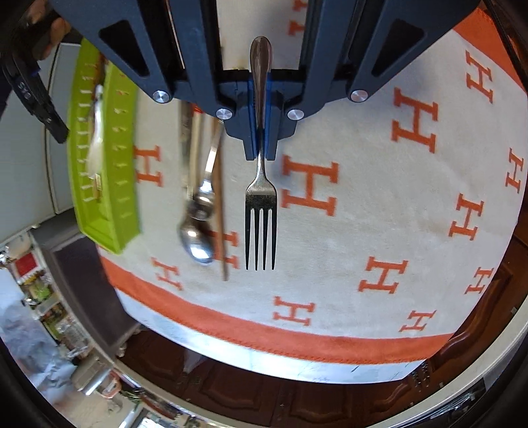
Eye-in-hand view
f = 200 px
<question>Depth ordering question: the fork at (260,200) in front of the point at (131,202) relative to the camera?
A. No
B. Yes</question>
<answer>B</answer>
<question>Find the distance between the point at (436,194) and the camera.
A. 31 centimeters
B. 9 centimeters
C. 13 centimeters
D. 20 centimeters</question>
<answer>C</answer>
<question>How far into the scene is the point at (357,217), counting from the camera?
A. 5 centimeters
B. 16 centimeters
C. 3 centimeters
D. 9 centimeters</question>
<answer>B</answer>
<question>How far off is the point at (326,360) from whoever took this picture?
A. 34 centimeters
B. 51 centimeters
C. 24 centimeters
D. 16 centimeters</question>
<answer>C</answer>
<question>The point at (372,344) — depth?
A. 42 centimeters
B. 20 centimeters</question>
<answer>B</answer>
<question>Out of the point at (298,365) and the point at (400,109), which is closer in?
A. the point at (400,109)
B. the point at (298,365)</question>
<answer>A</answer>
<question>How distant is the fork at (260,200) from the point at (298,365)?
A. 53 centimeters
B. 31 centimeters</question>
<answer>B</answer>
